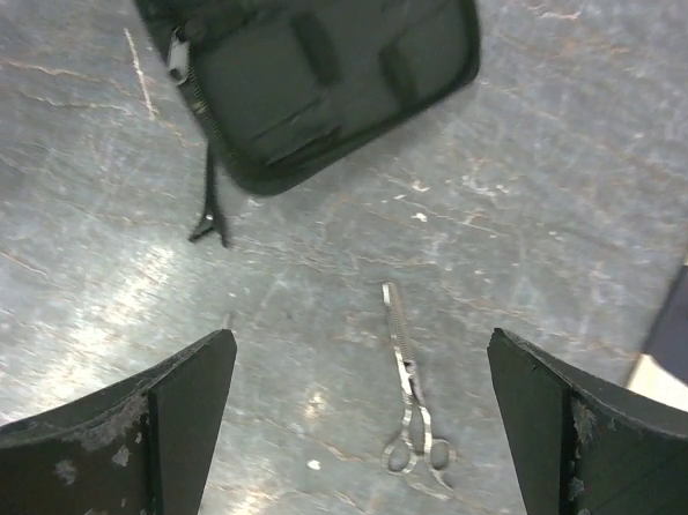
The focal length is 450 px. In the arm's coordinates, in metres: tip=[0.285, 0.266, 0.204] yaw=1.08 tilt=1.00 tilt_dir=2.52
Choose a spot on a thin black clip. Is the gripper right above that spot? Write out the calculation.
Thin black clip: pixel (212, 222)
Spot straight below the gripper: (310, 336)
Gap right in the picture ~ -0.072 m
Gap up in the picture ~ 0.082 m
Picture right, in the arm's axes = (cos(yaw), sin(yaw)) = (cos(1.08), sin(1.08)) = (0.471, 0.882)
Picture up, in the arm's axes = (-sin(yaw), cos(yaw)) = (-0.882, 0.471)
Move = gap right * picture right + gap up * picture up = -0.072 * (0.471, 0.882) + 0.082 * (-0.882, 0.471) = (-0.106, -0.025) m
New position = tip + move = (0.285, 0.266) + (-0.106, -0.025) = (0.179, 0.241) m
Length of the move = sqrt((-0.106)**2 + (-0.025)**2) = 0.109 m
Lined up (within 0.02 m)? 0.109 >= 0.02, so no
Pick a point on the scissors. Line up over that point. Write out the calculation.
Scissors: pixel (412, 392)
Spot straight below the gripper: (310, 336)
Gap right in the picture ~ 0.077 m
Gap up in the picture ~ -0.043 m
Picture right, in the arm's axes = (cos(yaw), sin(yaw)) = (cos(1.08), sin(1.08)) = (0.471, 0.882)
Picture up, in the arm's axes = (-sin(yaw), cos(yaw)) = (-0.882, 0.471)
Move = gap right * picture right + gap up * picture up = 0.077 * (0.471, 0.882) + (-0.043) * (-0.882, 0.471) = (0.074, 0.048) m
New position = tip + move = (0.285, 0.266) + (0.074, 0.048) = (0.359, 0.314) m
Length of the move = sqrt(0.074**2 + 0.048**2) = 0.088 m
Lined up to begin with (within 0.02 m)? 0.088 >= 0.02, so no
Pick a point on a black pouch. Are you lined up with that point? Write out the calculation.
Black pouch: pixel (289, 83)
Spot straight below the gripper: (310, 336)
Gap right in the picture ~ -0.022 m
Gap up in the picture ~ 0.155 m
Picture right, in the arm's axes = (cos(yaw), sin(yaw)) = (cos(1.08), sin(1.08)) = (0.471, 0.882)
Picture up, in the arm's axes = (-sin(yaw), cos(yaw)) = (-0.882, 0.471)
Move = gap right * picture right + gap up * picture up = -0.022 * (0.471, 0.882) + 0.155 * (-0.882, 0.471) = (-0.147, 0.054) m
New position = tip + move = (0.285, 0.266) + (-0.147, 0.054) = (0.138, 0.320) m
Length of the move = sqrt((-0.147)**2 + 0.054**2) = 0.157 m
Lined up (within 0.02 m)? 0.157 >= 0.02, so no
